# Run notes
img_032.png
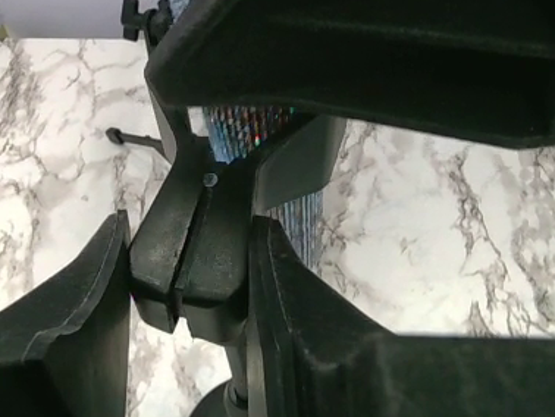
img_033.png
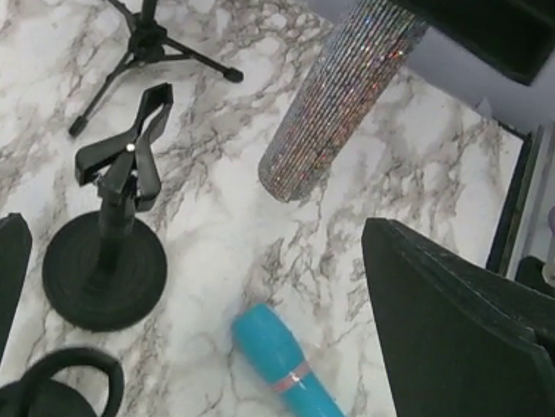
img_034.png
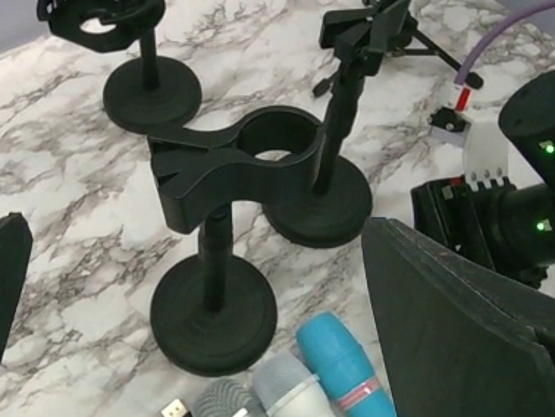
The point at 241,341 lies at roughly 19 inches from the camera.
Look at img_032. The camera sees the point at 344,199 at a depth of 20 inches.
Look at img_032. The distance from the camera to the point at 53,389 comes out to 3 inches.
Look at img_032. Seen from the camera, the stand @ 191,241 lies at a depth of 5 inches.
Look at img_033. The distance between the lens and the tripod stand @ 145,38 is 22 inches.
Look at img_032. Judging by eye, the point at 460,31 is 3 inches from the camera.
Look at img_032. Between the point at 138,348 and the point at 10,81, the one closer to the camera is the point at 138,348.
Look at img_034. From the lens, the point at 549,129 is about 13 inches away.
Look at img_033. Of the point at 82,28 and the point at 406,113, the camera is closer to the point at 82,28.
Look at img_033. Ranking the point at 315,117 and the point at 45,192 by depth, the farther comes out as the point at 45,192.
